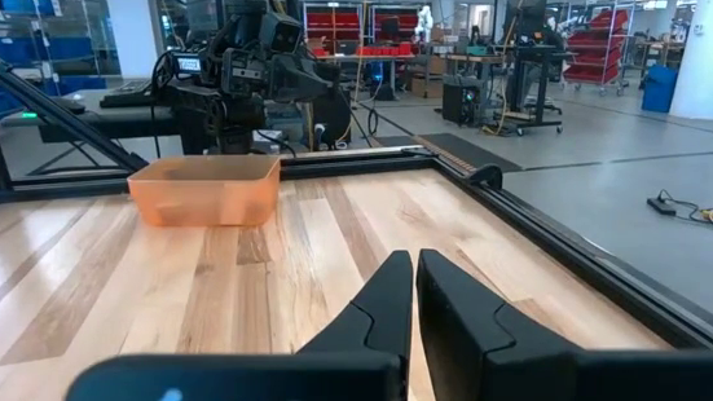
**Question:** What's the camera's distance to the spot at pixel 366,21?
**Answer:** Around 4.96m.

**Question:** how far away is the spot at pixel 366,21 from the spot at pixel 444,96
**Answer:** Around 1.44m.

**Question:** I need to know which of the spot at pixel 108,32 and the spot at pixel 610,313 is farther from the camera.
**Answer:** The spot at pixel 108,32.

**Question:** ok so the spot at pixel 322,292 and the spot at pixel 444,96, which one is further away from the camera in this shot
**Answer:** The spot at pixel 444,96.

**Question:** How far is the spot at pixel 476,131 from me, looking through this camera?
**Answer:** Around 5.31m.

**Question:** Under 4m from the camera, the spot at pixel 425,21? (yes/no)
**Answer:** No.

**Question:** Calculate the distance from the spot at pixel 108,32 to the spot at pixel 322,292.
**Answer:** Around 5.64m.

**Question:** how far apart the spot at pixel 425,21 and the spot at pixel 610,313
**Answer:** Around 5.15m.

